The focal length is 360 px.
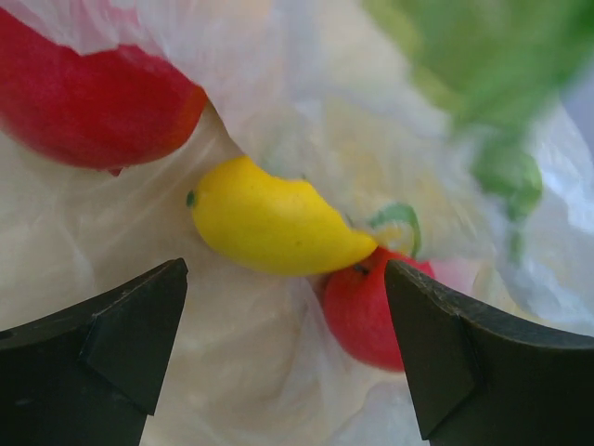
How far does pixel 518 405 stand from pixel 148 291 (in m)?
0.101

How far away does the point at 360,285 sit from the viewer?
0.609ft

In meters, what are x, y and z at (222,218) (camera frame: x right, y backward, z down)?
(-0.031, -0.155, -0.003)

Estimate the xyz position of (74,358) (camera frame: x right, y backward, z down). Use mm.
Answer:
(-47, -78, 29)

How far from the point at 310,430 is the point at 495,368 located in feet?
0.667

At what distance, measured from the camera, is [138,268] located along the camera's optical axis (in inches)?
6.51

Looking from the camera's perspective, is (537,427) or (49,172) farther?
(49,172)

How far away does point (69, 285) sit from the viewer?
149 mm

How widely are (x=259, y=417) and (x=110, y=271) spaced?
0.122 meters

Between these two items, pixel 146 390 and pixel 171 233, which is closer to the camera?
pixel 146 390

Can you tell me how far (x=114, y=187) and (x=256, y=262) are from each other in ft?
0.228

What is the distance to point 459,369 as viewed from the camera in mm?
82

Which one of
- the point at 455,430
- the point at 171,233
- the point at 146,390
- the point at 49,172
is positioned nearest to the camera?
the point at 455,430

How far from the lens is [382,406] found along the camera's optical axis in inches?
11.11

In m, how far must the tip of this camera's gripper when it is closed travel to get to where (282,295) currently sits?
0.070

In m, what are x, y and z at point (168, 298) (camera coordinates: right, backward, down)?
(-0.045, -0.131, 0.027)

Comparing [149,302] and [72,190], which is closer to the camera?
[149,302]

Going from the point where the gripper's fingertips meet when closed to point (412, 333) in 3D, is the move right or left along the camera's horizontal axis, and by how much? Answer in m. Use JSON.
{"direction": "right", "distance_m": 0.044}

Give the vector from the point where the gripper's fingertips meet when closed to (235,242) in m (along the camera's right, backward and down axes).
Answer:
(-0.020, -0.010, -0.008)

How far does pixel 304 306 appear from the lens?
0.226m

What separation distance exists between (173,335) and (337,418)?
0.552 ft

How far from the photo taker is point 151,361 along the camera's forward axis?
11.6 cm

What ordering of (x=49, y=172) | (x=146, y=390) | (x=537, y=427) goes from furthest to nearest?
(x=49, y=172), (x=146, y=390), (x=537, y=427)

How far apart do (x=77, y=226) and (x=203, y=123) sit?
0.241 feet

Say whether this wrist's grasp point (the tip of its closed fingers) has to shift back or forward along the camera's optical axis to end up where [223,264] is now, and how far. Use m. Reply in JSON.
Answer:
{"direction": "forward", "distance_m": 0.041}

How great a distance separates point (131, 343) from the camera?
103 mm

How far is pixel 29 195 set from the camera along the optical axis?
13.9 cm
